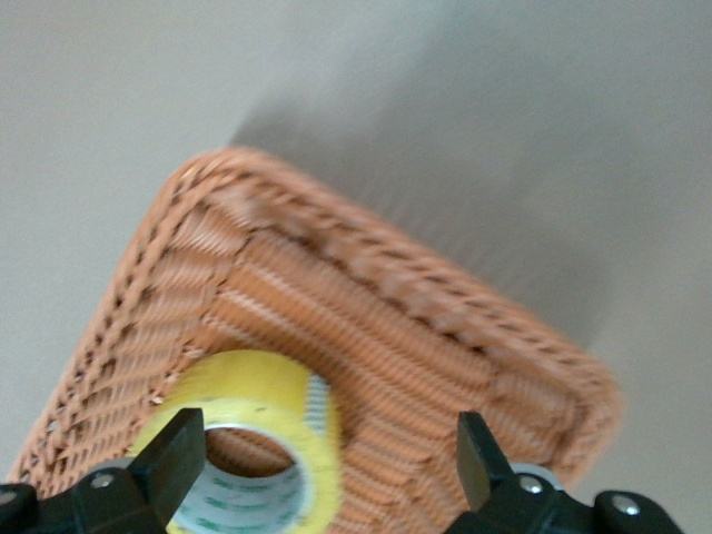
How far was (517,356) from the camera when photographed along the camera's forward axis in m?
0.224

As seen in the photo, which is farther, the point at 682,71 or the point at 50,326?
the point at 50,326

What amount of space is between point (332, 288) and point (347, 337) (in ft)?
0.108

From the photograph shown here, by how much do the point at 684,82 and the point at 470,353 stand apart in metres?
0.194

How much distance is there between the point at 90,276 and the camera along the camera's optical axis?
0.839 ft

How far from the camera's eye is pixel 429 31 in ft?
0.743

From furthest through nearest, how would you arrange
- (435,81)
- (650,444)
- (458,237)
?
(650,444) > (458,237) > (435,81)

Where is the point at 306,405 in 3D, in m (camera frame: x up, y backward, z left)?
(-0.072, -0.231, 0.028)

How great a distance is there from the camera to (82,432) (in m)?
0.232

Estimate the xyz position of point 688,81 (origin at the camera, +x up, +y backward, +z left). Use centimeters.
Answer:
(10.5, -23.7, -18.2)

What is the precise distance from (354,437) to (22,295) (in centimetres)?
22.3

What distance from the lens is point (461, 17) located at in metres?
0.225

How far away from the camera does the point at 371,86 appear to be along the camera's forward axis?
23.2 cm

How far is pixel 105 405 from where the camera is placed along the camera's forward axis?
23.4cm

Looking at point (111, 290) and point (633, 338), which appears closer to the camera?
point (111, 290)

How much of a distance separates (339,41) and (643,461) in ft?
1.111

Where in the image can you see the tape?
(261, 439)

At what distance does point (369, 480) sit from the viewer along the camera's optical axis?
0.296 metres
